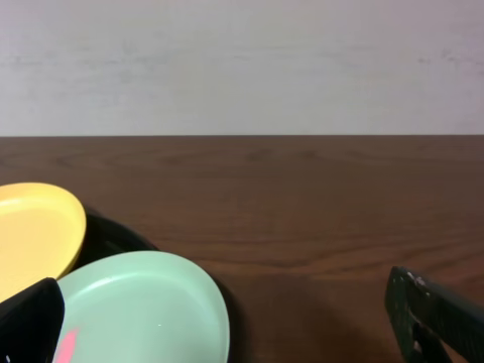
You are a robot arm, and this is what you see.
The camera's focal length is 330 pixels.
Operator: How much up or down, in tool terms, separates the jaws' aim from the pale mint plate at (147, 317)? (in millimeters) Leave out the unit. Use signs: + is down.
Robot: +139
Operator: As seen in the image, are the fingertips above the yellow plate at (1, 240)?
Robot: no
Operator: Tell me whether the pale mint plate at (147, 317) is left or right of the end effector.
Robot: left
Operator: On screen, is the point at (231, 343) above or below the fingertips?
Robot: below
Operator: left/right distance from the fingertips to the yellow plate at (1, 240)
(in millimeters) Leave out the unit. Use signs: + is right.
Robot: -239
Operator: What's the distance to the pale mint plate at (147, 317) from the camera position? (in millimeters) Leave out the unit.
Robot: 264
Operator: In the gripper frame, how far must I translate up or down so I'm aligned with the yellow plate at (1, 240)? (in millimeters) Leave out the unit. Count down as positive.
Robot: +140
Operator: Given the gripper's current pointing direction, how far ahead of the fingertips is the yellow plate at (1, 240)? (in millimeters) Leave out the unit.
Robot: 228
